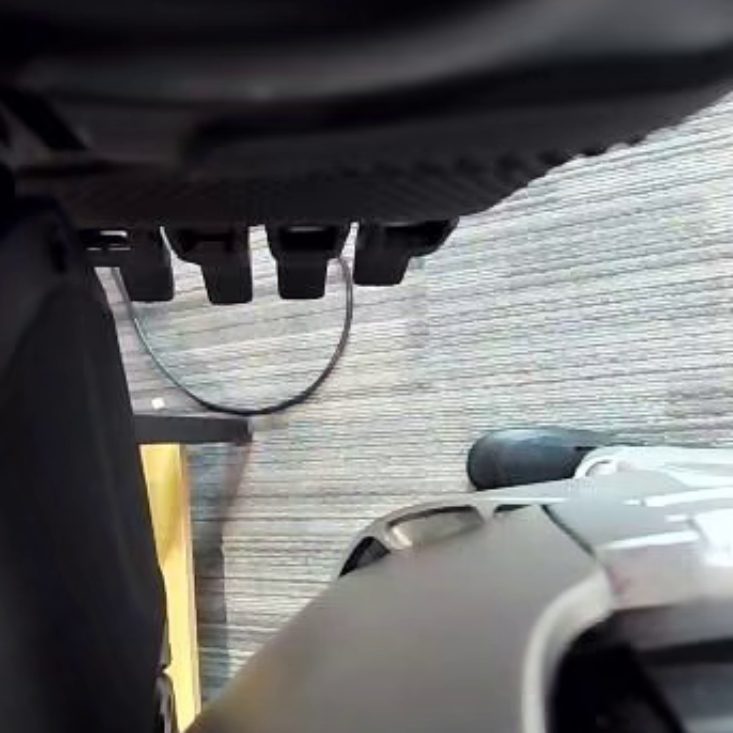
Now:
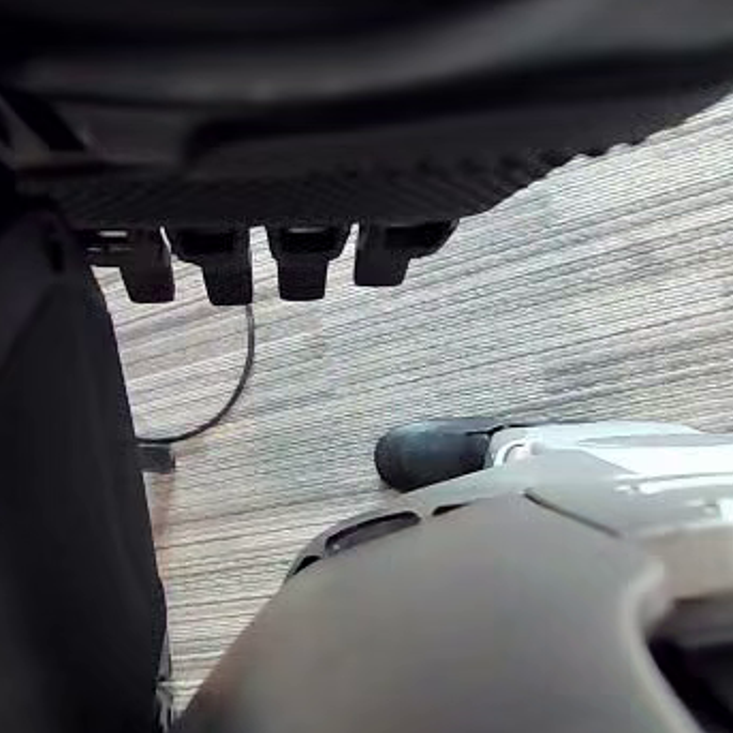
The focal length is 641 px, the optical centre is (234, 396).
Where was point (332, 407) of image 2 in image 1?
[427, 400]
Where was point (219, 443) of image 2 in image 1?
[299, 422]
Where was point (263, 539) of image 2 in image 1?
[336, 525]
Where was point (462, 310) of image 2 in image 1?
[586, 316]
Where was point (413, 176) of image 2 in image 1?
on the gripper
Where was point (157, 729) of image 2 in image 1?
on the gripper
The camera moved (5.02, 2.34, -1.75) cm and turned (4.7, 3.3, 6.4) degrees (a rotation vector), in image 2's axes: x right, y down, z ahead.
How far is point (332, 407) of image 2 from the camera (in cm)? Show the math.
Same point in image 1: (427, 400)
Lens distortion: small
Without the rotation = (427, 400) rotated by (-4.7, -3.3, -6.4) degrees = (390, 433)
Disparity in x = 390 - 332 = 58 px
Pixels from centre = 390 - 234 = 156 px
Depth = (focal length * move right - pixels from centre * move ahead) / disparity = (641 * 5.02 - 156 * (-1.75)) / 58 = (3217.82 - (-273)) / 58 = 3490.82 / 58 = 60.2 cm
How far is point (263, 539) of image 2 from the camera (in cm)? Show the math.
Same point in image 1: (336, 525)
Lens distortion: small
Without the rotation = (336, 525) rotated by (-4.7, -3.3, -6.4) degrees = (317, 569)
Disparity in x = 317 - 263 = 54 px
Pixels from centre = 317 - 234 = 83 px
Depth = (focal length * move right - pixels from centre * move ahead) / disparity = (641 * 5.02 - 83 * (-1.75)) / 54 = (3217.82 - (-145.25)) / 54 = 3363.07 / 54 = 62.3 cm
